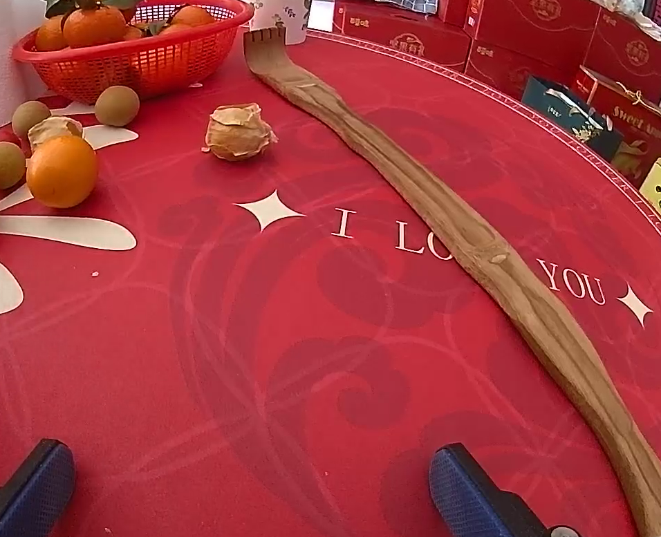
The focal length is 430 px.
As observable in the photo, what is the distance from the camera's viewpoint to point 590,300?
17.6cm

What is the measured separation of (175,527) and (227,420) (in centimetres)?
3.4

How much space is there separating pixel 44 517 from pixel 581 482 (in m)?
0.161

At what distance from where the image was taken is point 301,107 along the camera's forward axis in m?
0.248

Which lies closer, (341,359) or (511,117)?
(341,359)

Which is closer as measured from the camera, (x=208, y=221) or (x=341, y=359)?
(x=341, y=359)

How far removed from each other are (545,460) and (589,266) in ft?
0.384

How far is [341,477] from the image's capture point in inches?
4.19

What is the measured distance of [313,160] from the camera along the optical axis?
21.0 cm

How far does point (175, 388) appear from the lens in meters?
0.117

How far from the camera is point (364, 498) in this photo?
0.103 m

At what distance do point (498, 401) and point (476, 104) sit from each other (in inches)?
10.28

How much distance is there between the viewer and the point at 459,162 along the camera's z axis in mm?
234

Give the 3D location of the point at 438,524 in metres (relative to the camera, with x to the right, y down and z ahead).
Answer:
(0.033, 0.069, 0.101)

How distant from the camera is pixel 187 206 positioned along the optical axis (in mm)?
174

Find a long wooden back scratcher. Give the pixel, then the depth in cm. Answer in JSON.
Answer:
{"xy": [474, 265], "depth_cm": 16.5}

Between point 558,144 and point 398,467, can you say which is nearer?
point 398,467

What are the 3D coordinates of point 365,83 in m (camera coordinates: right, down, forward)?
(0.030, -0.138, 0.298)
